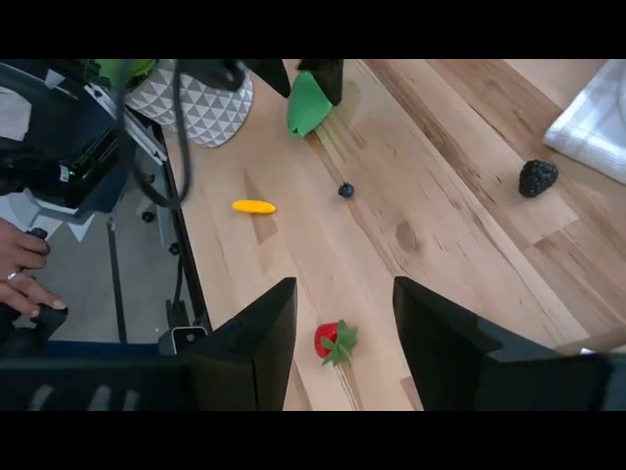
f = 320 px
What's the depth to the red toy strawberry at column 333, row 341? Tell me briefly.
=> 26.6 cm from the camera.
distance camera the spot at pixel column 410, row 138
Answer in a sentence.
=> I'd estimate 30.2 cm.
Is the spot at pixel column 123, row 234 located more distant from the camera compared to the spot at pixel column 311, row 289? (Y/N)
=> Y.
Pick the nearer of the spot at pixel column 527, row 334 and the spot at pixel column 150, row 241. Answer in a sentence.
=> The spot at pixel column 527, row 334 is nearer the lens.
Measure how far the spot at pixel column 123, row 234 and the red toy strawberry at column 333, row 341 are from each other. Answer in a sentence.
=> I'd say 232.5 cm.
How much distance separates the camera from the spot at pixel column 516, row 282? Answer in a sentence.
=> It's about 23.1 cm away.
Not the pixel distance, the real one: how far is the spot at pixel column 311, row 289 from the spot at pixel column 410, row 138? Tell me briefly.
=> Roughly 17.5 cm.
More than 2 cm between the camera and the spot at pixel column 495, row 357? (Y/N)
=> Y.
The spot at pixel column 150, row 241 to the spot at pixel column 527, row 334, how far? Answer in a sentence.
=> That's roughly 213.0 cm.
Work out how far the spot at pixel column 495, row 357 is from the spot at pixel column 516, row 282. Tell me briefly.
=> roughly 21.0 cm
